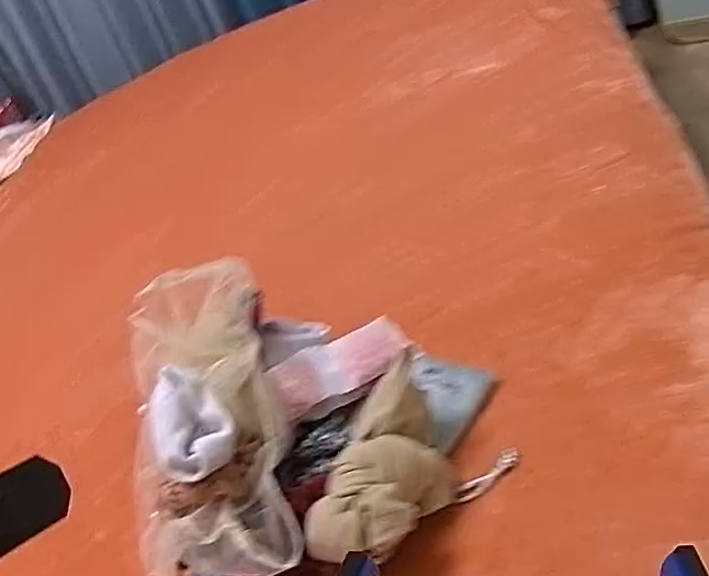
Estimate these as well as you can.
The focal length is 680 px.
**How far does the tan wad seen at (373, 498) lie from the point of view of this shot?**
29.7 centimeters

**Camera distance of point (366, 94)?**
84.3 centimeters

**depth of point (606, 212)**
46.6 centimeters

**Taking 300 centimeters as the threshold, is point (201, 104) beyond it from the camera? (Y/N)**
N

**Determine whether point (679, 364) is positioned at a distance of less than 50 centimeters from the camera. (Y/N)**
Y

